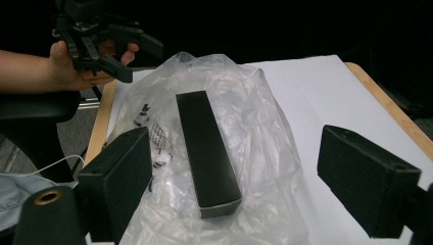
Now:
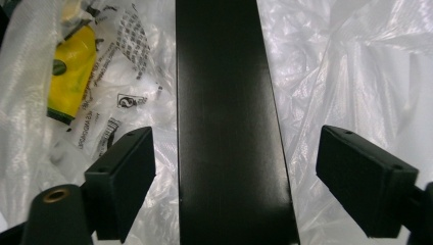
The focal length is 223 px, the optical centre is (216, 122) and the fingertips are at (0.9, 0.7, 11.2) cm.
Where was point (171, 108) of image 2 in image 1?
[179, 165]
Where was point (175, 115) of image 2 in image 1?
[182, 168]
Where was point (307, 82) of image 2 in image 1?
[243, 144]
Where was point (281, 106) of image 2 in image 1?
[233, 157]
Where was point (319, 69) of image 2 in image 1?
[247, 138]
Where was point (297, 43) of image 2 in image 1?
[236, 127]
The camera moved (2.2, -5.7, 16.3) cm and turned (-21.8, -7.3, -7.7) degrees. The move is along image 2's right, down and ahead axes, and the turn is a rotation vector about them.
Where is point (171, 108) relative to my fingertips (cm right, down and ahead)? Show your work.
Match in image 1: (179, 165)
Lens distortion: small
With the camera's turn undone = (179, 165) rotated by (21.8, 7.3, 7.7) degrees = (208, 76)
Shift in x = 208 - 171 = 37 px
Pixels from centre = 208 - 216 = -8 px
Depth = (focal length * move right - pixels from centre * move ahead) / shift = (223 * 2.2 - (-8) * 16.3) / 37 = (490.6 - (-130.4)) / 37 = 621 / 37 = 16.8 cm
Right of the camera = (x - centre x) * depth / focal length = (171 - 216) * 16.8 / 223 = -3.4 cm
Down from the camera = (y - centre y) * depth / focal length = (108 - 122) * 16.8 / 223 = -1.1 cm
Offset = (right, down, depth) - fingertips = (-3.4, -1.1, 16.8) - (0.9, 0.7, 11.2) = (-4.3, -1.8, 5.6) cm
Between the fingers? no
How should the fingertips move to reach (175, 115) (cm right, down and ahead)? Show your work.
Match in image 1: (182, 168)
Lens distortion: small
With the camera's turn undone = (182, 168) rotated by (21.8, 7.3, 7.7) degrees = (211, 79)
Shift in x = 211 - 175 = 36 px
Pixels from centre = 211 - 216 = -5 px
Depth = (focal length * move right - pixels from centre * move ahead) / shift = (223 * 2.2 - (-5) * 16.3) / 36 = (490.6 - (-81.5)) / 36 = 572.1 / 36 = 15.9 cm
Right of the camera = (x - centre x) * depth / focal length = (175 - 216) * 15.9 / 223 = -2.9 cm
Down from the camera = (y - centre y) * depth / focal length = (115 - 122) * 15.9 / 223 = -0.5 cm
Offset = (right, down, depth) - fingertips = (-2.9, -0.5, 15.9) - (0.9, 0.7, 11.2) = (-3.8, -1.2, 4.7) cm
Between the fingers? no
